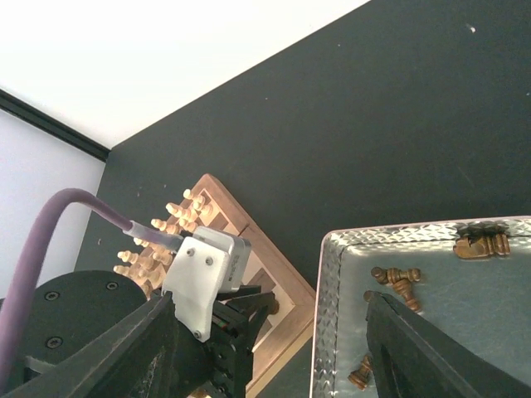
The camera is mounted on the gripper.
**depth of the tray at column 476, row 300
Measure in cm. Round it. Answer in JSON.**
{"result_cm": 26}

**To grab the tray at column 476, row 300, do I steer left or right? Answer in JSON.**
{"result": "right"}

